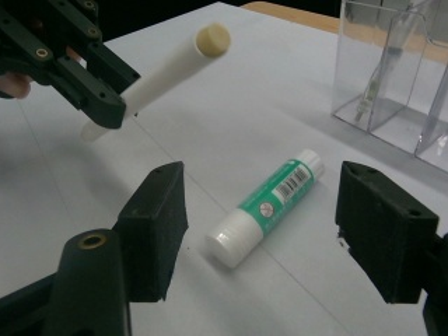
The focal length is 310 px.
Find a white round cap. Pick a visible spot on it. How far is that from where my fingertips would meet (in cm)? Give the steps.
Where the fingertips would meet: at (258, 185), depth ≈ 11.2 cm
White round cap: at (234, 237), depth ≈ 17.5 cm
Ahead = object depth − fingertip depth = 17.5 − 11.2 = 6.3 cm
Right of the fingertips ≈ -0.9 cm
Down from the fingertips ≈ 3.4 cm
Straight-line distance = √(ahead² + right² + down²) = √(6.3² + (-0.9)² + 3.4²) = 7.2 cm
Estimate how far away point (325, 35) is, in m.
0.422
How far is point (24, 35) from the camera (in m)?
0.151
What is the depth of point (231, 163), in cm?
25.4
